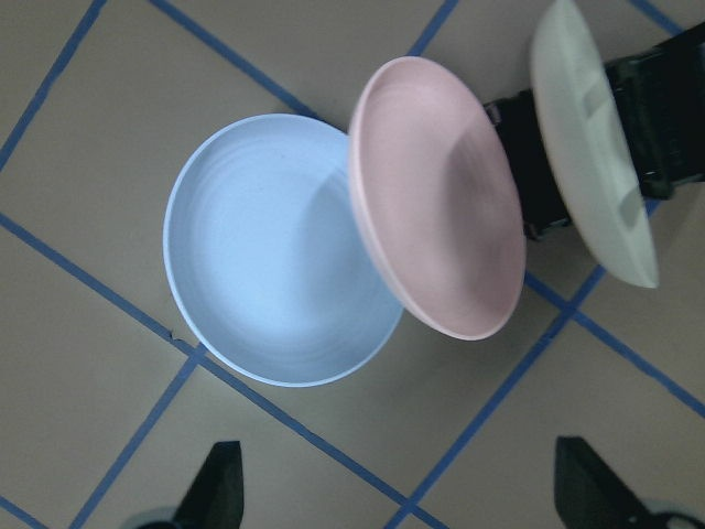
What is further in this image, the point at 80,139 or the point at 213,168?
the point at 80,139

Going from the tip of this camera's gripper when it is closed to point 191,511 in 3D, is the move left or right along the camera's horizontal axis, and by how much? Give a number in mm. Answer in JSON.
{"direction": "left", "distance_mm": 48}

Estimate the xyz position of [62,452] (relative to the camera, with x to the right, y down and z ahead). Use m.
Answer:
(-0.276, 0.175, 0.479)

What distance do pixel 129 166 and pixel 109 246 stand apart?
0.237 ft

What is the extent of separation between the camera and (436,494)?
19.07 inches

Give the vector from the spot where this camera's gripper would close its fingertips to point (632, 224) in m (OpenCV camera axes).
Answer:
(0.156, -0.083, 0.150)

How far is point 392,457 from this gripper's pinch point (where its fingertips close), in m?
0.342

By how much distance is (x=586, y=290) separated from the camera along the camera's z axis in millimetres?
454

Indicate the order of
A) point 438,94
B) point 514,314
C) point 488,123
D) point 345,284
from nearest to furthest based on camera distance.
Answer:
point 438,94 → point 488,123 → point 345,284 → point 514,314

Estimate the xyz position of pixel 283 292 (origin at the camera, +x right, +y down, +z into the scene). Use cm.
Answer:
(-5.9, 2.1, 42.1)

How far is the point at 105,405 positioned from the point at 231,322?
0.571 feet

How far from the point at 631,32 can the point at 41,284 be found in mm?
552

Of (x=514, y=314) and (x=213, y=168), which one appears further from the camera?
(x=514, y=314)

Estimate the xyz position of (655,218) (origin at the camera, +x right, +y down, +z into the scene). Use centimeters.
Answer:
(26.2, -4.2, 44.4)

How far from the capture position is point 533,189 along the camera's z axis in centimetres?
41.1

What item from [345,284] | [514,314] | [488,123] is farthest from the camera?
[514,314]

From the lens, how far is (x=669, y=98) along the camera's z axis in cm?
40.6

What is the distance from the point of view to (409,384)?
1.537 feet

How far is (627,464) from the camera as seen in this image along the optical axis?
479 millimetres

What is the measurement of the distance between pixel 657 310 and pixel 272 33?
41.2cm

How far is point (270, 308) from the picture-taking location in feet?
1.368

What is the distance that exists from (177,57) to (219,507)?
0.400 metres

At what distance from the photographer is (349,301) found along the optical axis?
16.70 inches

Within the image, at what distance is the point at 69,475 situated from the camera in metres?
0.482

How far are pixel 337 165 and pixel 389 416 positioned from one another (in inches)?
9.15

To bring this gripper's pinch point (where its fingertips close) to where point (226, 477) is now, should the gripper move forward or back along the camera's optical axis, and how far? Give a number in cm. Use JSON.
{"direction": "back", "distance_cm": 3.1}
